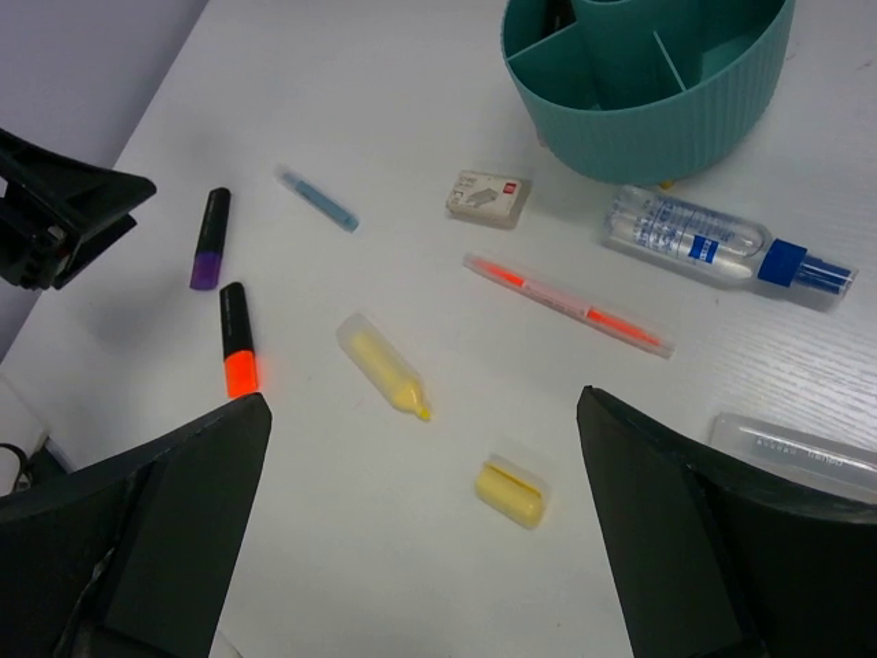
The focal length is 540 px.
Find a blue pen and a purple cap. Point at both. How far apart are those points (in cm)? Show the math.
Blue pen: pixel (293, 184), depth ≈ 49.2 cm
Purple cap: pixel (206, 270), depth ≈ 49.4 cm
Difference across the image ≈ 11.3 cm
Depth difference = 49.4 − 49.2 = 0.2 cm
Distance = √(difference across the image² + depth difference²) = √(11.3² + 0.2²) = 11.3 cm
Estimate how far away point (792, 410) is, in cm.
27.5
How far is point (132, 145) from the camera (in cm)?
64.3
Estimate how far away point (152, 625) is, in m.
0.090
